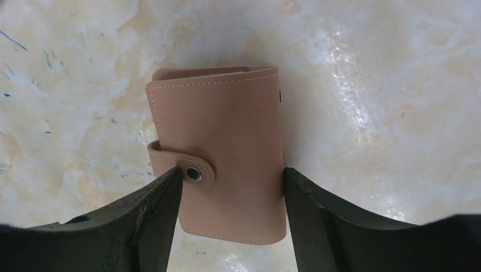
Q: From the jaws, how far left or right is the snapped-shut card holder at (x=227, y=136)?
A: For the snapped-shut card holder: 0.003 metres left.
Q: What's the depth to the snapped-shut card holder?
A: Around 0.127 metres.
